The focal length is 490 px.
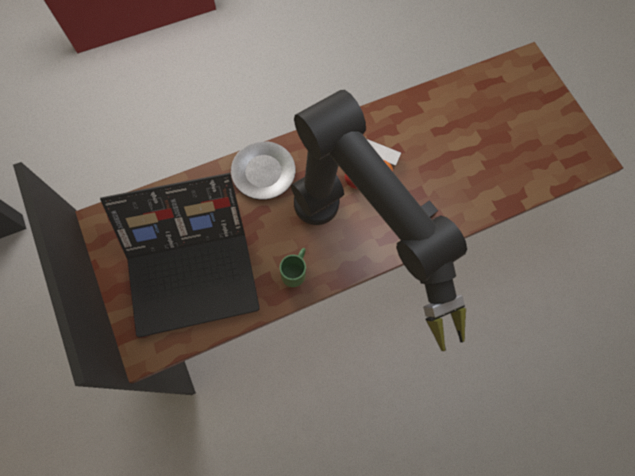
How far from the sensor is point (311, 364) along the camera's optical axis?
2.145 m

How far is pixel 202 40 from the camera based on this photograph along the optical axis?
105.60 inches

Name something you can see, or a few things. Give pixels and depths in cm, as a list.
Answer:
- laptop (184, 253): 138.4 cm
- plate (263, 170): 148.6 cm
- mug (293, 269): 138.9 cm

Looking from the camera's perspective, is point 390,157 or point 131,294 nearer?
point 131,294

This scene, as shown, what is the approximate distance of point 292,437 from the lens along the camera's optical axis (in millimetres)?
2046

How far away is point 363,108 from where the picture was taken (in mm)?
1575

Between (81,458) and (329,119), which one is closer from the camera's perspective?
(329,119)

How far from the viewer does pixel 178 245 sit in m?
1.380

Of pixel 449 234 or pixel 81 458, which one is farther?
pixel 81 458

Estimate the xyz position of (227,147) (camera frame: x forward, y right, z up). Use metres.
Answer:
(2.474, -0.457, 0.457)

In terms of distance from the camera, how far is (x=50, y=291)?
1.060m

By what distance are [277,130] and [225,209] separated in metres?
1.269

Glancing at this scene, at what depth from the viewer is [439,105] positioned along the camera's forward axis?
1589mm

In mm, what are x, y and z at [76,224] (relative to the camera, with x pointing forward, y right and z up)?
(1387, -686, 40)

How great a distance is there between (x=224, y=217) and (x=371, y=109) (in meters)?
0.602

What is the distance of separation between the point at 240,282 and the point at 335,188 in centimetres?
37.3

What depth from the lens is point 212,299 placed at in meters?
1.345

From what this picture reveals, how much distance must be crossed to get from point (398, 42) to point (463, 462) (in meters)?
2.153
